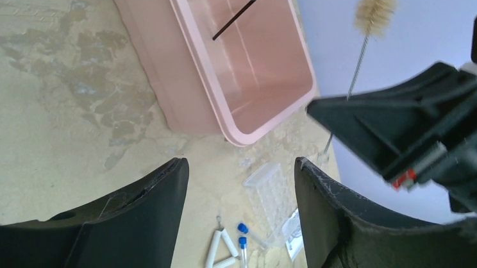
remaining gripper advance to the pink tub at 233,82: 30.0cm.
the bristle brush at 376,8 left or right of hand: Right.
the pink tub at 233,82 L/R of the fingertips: Left.
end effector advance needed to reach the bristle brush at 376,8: 9.7cm.
